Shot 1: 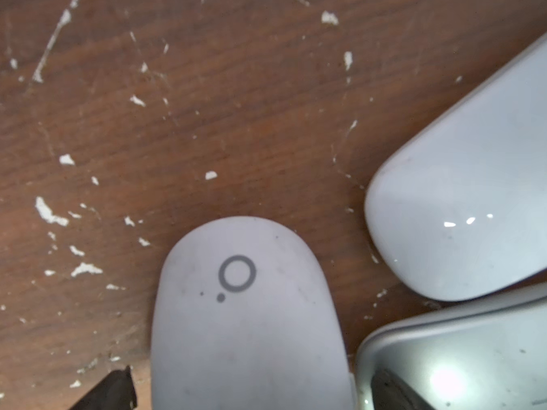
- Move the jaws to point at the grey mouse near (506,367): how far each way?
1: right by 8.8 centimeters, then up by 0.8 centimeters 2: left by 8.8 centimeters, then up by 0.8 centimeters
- 1
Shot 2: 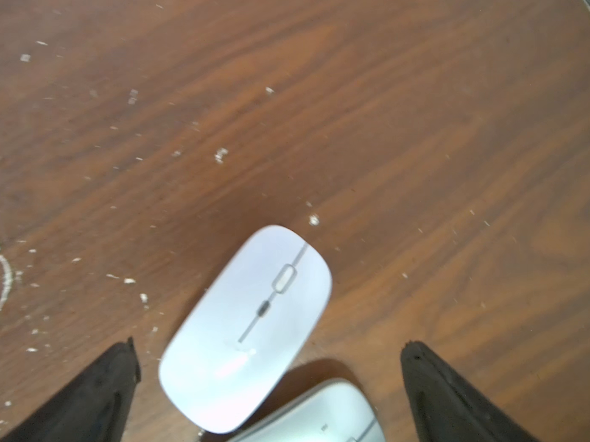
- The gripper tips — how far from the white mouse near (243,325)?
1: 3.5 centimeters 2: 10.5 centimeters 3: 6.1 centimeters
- 3
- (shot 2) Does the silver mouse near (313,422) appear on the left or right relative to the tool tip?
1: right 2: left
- 1
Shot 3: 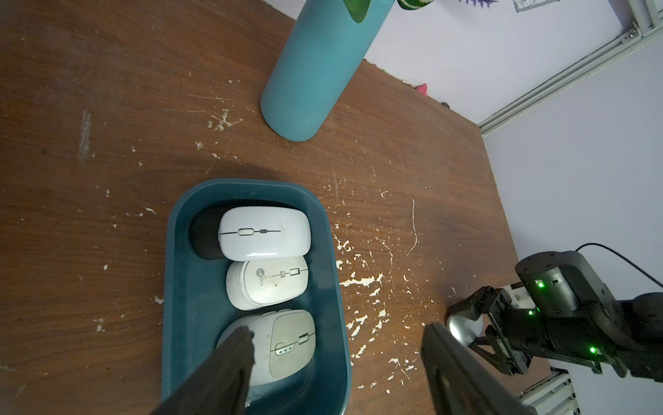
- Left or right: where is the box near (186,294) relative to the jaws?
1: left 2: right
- 1
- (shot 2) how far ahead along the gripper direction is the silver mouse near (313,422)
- 2.3 centimeters
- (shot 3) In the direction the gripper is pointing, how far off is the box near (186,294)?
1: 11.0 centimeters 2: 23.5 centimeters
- 1
